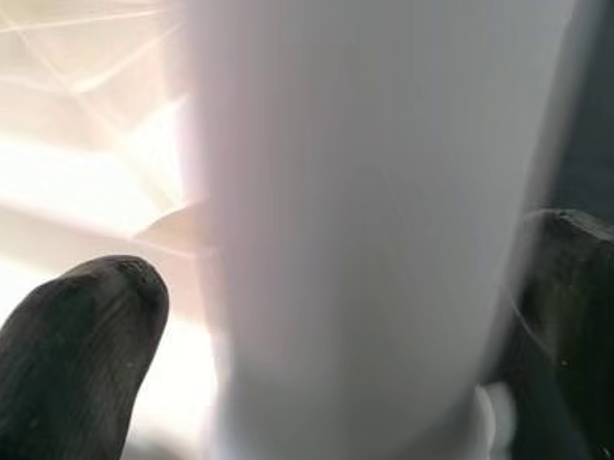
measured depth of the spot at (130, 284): 3.4 inches
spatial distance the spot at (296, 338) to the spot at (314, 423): 0.6 inches
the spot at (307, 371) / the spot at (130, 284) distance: 1.1 inches
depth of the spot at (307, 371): 3.2 inches
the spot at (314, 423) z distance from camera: 3.4 inches
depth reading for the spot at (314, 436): 3.5 inches
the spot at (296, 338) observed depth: 3.0 inches
